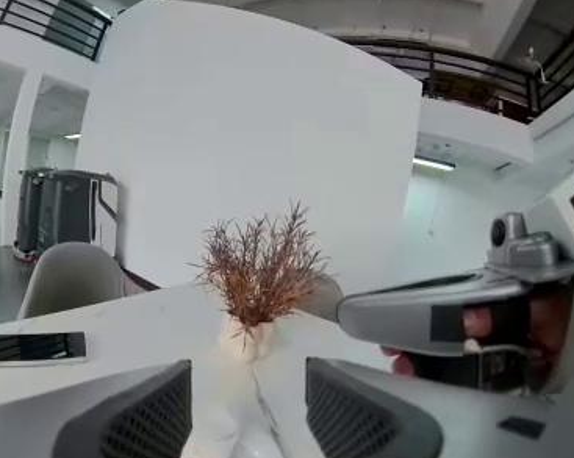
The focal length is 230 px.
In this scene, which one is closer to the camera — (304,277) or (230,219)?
(304,277)

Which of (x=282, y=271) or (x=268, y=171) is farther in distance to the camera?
(x=268, y=171)

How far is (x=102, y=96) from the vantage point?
234.3 cm

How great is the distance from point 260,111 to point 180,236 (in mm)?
1206

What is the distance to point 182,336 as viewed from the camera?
404mm

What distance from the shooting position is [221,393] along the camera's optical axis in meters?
0.30

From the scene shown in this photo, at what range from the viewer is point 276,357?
43.6 centimetres

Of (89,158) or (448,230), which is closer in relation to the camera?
(89,158)

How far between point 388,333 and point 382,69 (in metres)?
1.77

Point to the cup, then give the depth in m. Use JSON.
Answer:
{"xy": [216, 419], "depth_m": 0.244}

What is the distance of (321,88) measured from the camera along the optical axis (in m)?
1.51

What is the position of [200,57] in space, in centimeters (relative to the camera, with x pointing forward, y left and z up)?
(182.3, 73.1, 160.2)

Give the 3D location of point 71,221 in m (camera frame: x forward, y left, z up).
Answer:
(1.519, 1.821, 0.096)

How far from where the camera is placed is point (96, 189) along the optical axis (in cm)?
170.6

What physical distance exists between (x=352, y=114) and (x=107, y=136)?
8.916 feet

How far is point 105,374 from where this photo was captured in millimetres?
241

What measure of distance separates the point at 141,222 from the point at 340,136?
1.93 m

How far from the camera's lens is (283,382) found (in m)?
0.36
